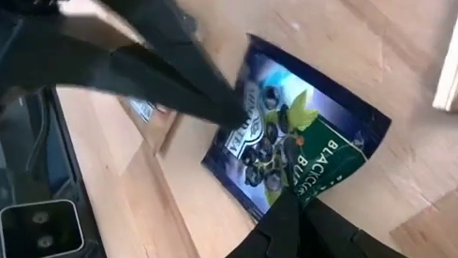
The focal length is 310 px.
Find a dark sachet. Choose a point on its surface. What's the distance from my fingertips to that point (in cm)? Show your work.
Where the fingertips would meet: pixel (301, 201), depth ≈ 10.9 cm
Dark sachet: pixel (313, 131), depth ≈ 10.6 cm
Forward = object depth − fingertip depth = 10.6 − 10.9 = -0.3 cm
Right of the fingertips ≈ 0.4 cm
Down from the fingertips ≈ -2.5 cm
Straight-line distance = √(forward² + right² + down²) = √((-0.3)² + 0.4² + (-2.5)²) = 2.5 cm
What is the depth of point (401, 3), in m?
0.09
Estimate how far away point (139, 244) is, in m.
0.19
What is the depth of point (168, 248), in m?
0.17
